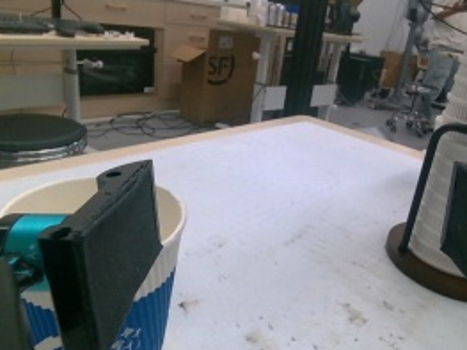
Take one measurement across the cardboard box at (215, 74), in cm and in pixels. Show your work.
Real size ≈ 60.0 cm
Edges: (215, 31), (215, 121)
Size in pixels = 121 - 31 = 90 px
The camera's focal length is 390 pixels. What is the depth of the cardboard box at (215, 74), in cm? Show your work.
Depth = focal length · real size / size in pixels = 390 · 60.0 / 90 = 260.0 cm
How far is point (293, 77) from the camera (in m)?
1.51
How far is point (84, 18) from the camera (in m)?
2.27
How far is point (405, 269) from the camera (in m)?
0.32
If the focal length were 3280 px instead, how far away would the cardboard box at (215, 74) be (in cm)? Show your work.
Depth = focal length · real size / size in pixels = 3280 · 60.0 / 90 = 2186.7 cm
